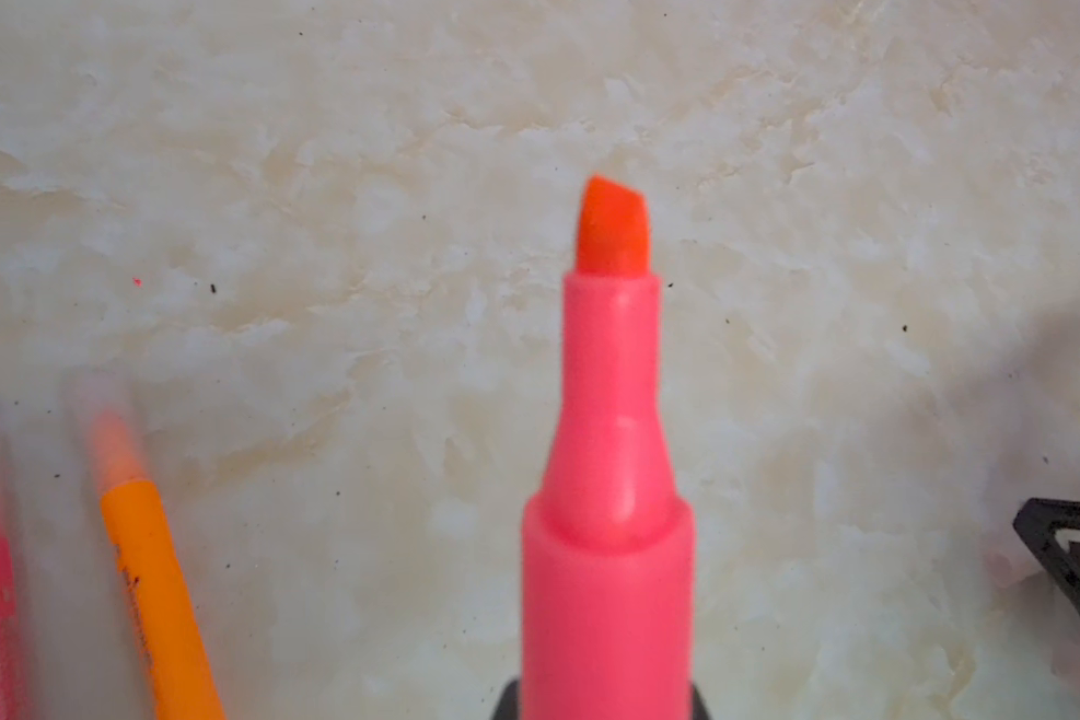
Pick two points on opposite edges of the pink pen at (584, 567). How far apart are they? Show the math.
Real size ≈ 1.4 cm
Opposite edges: (523, 567), (691, 569)
Size in pixels = √((691 − 523)² + (569 − 567)²) = 168 px
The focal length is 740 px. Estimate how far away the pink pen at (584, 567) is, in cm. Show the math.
Distance from the camera = focal length × real size ÷ size in pixels = 740 × 1.4 ÷ 168 = 6.2 cm
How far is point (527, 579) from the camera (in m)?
0.06
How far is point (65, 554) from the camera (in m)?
0.22
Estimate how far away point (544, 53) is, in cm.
37.2
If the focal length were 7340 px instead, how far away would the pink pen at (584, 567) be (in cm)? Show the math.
Distance from the camera = focal length × real size ÷ size in pixels = 7340 × 1.4 ÷ 168 = 61.2 cm
